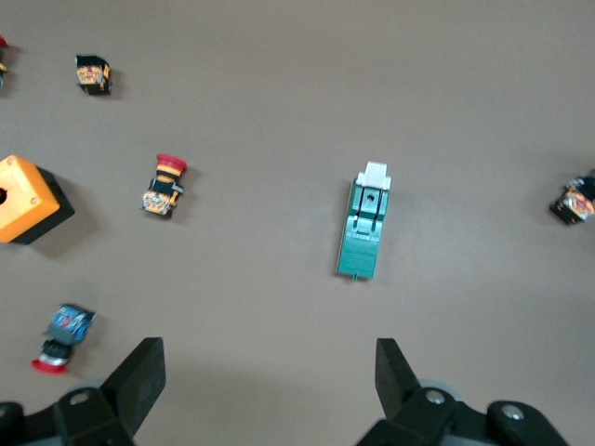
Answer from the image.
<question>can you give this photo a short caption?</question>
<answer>small colorful objects scattered below a gripper</answer>
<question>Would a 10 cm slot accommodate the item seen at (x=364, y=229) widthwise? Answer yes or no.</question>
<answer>Yes</answer>
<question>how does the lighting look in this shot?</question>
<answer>it's soft and fairly even, with only faint shadows beside the objects.</answer>
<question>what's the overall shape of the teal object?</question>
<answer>long and roughly rectangular</answer>
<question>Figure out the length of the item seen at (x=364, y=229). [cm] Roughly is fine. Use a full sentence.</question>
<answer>Lengthwise, the item seen at (x=364, y=229) comes in at around 14 cm.</answer>
